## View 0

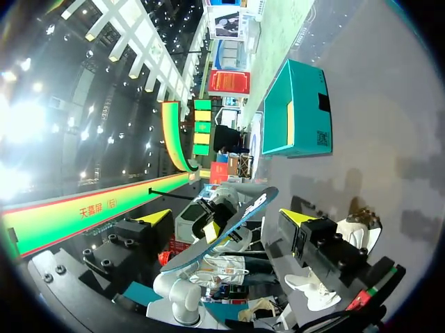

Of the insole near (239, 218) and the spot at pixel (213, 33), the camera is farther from the spot at pixel (213, 33).
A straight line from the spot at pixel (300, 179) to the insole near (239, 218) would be 0.45 metres long.
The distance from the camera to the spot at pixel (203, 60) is 7.59 metres.
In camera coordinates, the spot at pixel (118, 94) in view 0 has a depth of 4.39 metres.
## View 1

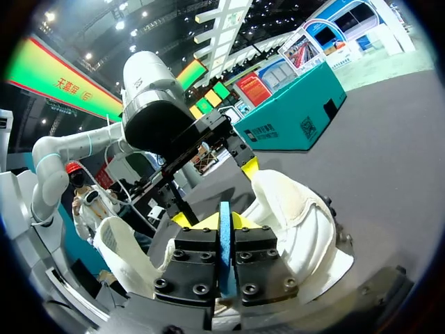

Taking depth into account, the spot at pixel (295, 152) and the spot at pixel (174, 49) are 7.14 metres apart.
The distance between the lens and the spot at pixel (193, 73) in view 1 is 6.33 metres.
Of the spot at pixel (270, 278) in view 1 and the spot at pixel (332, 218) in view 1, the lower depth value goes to the spot at pixel (270, 278) in view 1.
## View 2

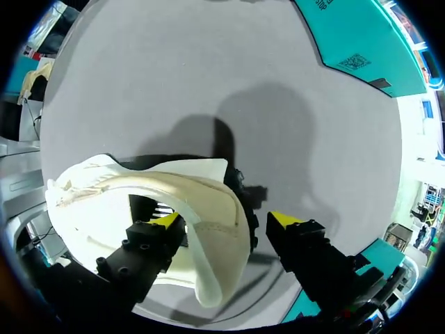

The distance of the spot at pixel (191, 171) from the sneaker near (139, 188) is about 0.07 metres.
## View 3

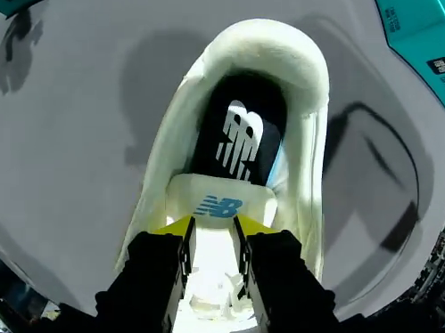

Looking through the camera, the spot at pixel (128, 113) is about 0.16 metres away.
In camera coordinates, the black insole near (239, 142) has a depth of 0.13 metres.
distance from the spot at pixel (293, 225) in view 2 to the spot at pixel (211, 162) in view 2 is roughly 0.10 metres
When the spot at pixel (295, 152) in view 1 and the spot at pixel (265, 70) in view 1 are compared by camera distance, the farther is the spot at pixel (265, 70) in view 1.
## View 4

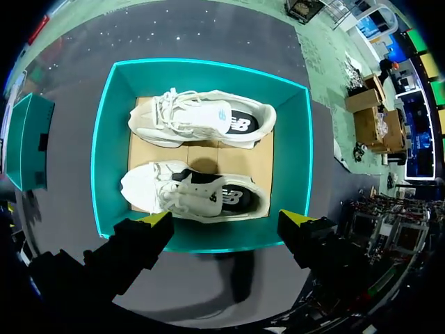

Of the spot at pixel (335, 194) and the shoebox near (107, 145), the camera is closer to the shoebox near (107, 145).
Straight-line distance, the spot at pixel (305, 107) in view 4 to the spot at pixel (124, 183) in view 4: 0.38 metres.
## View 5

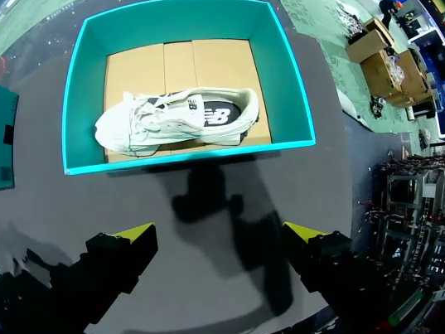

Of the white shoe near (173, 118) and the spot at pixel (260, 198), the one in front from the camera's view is the white shoe near (173, 118).
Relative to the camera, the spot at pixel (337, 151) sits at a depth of 0.41 metres.
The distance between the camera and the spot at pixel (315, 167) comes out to 0.40 metres.
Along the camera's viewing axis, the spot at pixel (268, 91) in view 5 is 0.34 metres out.
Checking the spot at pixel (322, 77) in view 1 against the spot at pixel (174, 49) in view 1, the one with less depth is the spot at pixel (322, 77) in view 1.
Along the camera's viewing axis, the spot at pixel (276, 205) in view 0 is 0.81 metres out.
